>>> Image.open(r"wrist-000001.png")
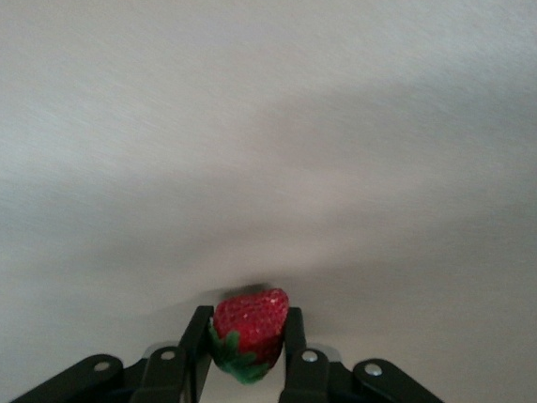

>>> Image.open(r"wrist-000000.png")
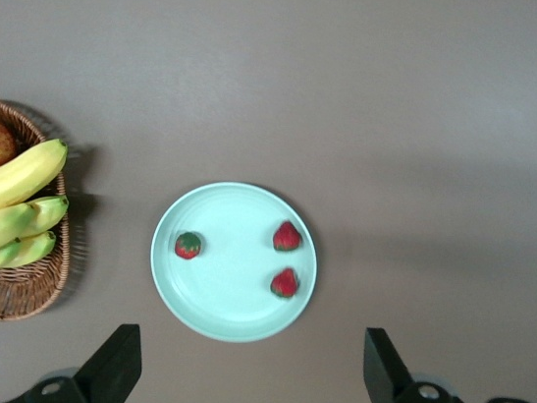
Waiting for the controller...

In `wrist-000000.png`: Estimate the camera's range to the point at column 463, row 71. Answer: About 401 millimeters.
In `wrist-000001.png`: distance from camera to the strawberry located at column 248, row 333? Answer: About 129 millimeters.
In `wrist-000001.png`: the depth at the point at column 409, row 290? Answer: About 156 millimeters.
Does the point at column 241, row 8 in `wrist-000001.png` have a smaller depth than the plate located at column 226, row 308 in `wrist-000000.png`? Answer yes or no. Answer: Yes.
